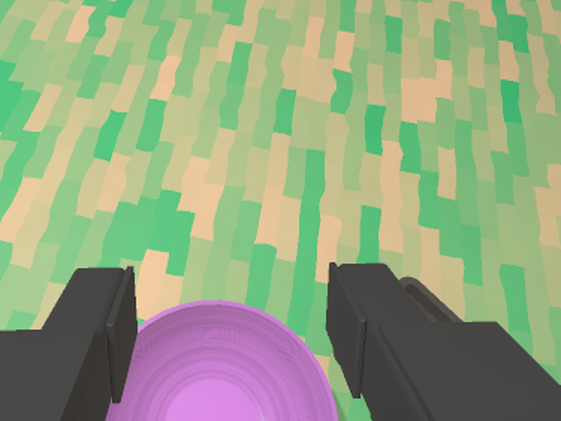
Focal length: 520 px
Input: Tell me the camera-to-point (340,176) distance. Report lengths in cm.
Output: 45.5
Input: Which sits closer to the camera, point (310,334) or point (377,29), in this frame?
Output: point (310,334)
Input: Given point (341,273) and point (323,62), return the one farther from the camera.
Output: point (323,62)
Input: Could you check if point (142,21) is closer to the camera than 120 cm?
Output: Yes
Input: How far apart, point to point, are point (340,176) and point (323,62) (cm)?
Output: 13.0
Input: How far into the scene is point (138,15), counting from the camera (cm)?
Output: 50.9
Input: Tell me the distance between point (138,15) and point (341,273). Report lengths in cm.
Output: 45.9
